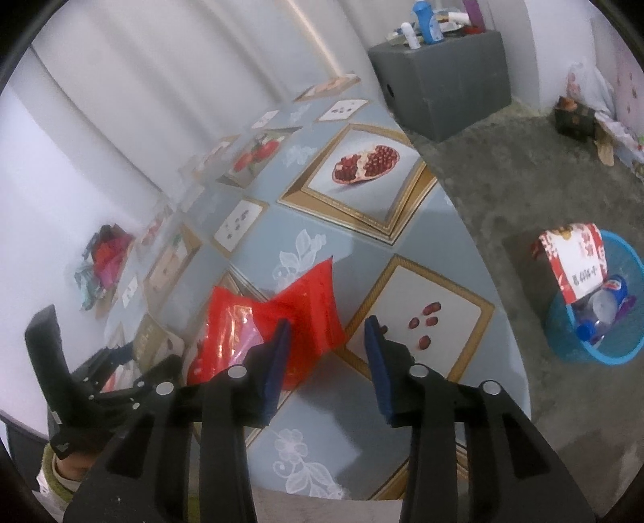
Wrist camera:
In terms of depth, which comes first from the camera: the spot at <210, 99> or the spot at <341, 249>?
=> spot at <341, 249>
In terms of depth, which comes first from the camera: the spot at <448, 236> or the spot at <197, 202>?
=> spot at <448, 236>
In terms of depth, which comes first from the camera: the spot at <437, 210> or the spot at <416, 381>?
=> spot at <416, 381>
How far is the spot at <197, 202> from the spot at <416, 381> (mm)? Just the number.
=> 383
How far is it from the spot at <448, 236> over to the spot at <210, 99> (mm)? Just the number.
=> 1117
